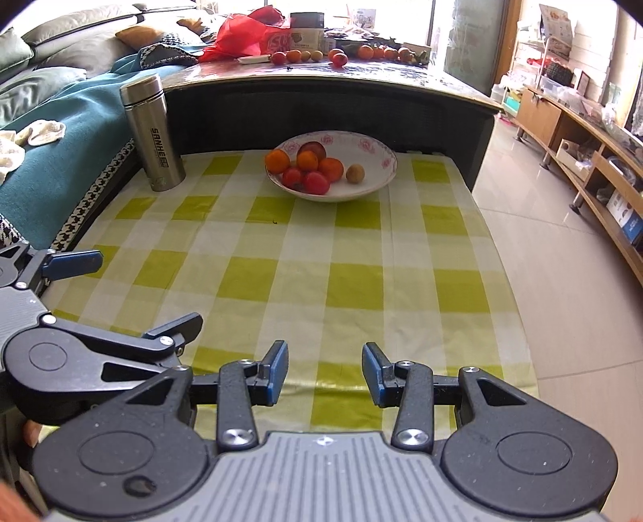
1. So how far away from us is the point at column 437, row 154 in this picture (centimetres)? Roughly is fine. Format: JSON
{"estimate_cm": 45}
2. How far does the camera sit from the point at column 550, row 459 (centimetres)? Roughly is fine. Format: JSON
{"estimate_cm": 4}
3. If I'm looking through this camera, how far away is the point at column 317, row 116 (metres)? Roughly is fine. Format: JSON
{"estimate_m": 0.43}
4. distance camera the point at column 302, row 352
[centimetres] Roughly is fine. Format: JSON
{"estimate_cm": 25}
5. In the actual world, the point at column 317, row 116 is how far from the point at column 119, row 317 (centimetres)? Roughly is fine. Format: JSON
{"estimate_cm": 40}
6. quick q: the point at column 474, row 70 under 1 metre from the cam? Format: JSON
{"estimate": false}
